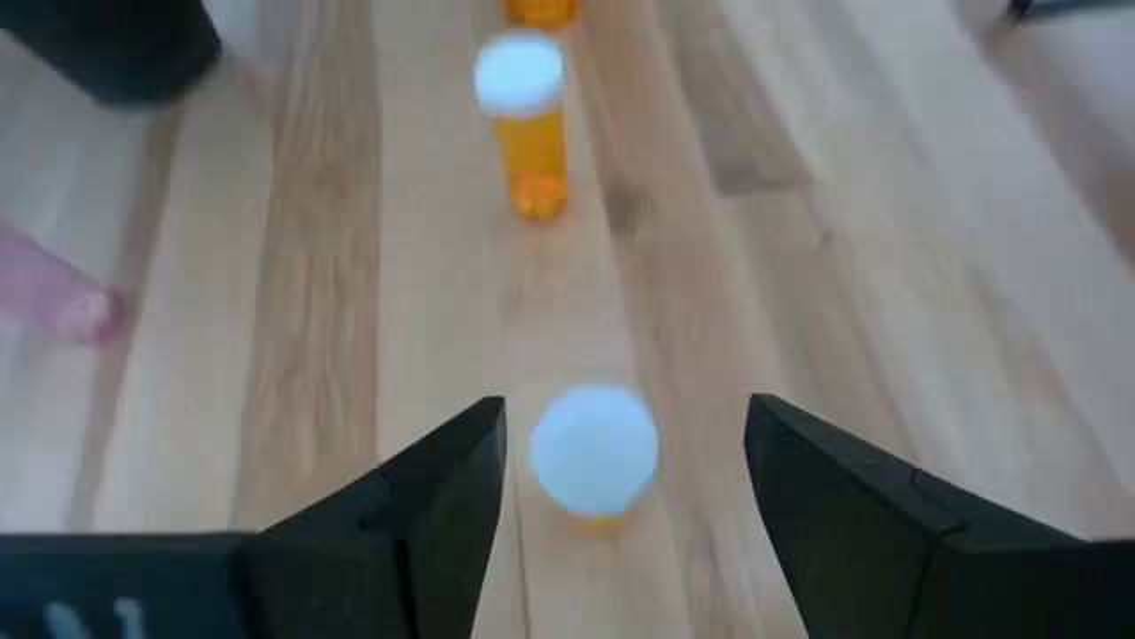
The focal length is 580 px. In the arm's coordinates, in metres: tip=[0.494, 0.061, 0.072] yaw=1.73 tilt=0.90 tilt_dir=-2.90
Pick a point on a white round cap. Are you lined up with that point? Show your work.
White round cap: at (593, 446)
Going straight down, the gripper lands at: (633, 440)
Offset right in the image ≈ -0.008 m
Offset up in the image ≈ -0.001 m
Image right, in the arm's axes = (cos(yaw), sin(yaw)) = (cos(1.73), sin(1.73)) = (-0.159, 0.987)
Image up, in the arm's axes = (-sin(yaw), cos(yaw)) = (-0.987, -0.159)
Move = offset right · image right + offset up · image up = -0.008 · (-0.159, 0.987) + (-0.001) · (-0.987, -0.159) = (0.002, -0.008) m
Target = tip + move = (0.494, 0.061) + (0.002, -0.008) = (0.496, 0.053) m
Distance to move = √(0.002² + (-0.008)²) = 0.008 m
Lined up (within 0.02 m)? 0.008 < 0.02, so yes
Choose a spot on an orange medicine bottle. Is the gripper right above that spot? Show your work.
Orange medicine bottle: at (518, 80)
Going straight down, the gripper lands at: (633, 440)
Offset right in the image ≈ -0.029 m
Offset up in the image ≈ 0.109 m
Image right, in the arm's axes = (cos(yaw), sin(yaw)) = (cos(1.73), sin(1.73)) = (-0.159, 0.987)
Image up, in the arm's axes = (-sin(yaw), cos(yaw)) = (-0.987, -0.159)
Move = offset right · image right + offset up · image up = -0.029 · (-0.159, 0.987) + 0.109 · (-0.987, -0.159) = (-0.103, -0.046) m
Target = tip + move = (0.494, 0.061) + (-0.103, -0.046) = (0.391, 0.015) m
Distance to move = √((-0.103)² + (-0.046)²) = 0.113 m
Lined up (within 0.02 m)? 0.113 ≥ 0.02, so no
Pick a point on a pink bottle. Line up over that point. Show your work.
Pink bottle: at (48, 293)
Going straight down, the gripper lands at: (633, 440)
Offset right in the image ≈ -0.193 m
Offset up in the image ≈ 0.065 m
Image right, in the arm's axes = (cos(yaw), sin(yaw)) = (cos(1.73), sin(1.73)) = (-0.159, 0.987)
Image up, in the arm's axes = (-sin(yaw), cos(yaw)) = (-0.987, -0.159)
Move = offset right · image right + offset up · image up = -0.193 · (-0.159, 0.987) + 0.065 · (-0.987, -0.159) = (-0.033, -0.201) m
Target = tip + move = (0.494, 0.061) + (-0.033, -0.201) = (0.461, -0.140) m
Distance to move = √((-0.033)² + (-0.201)²) = 0.204 m
Lined up before the move (within 0.02 m)? 0.204 ≥ 0.02, so no
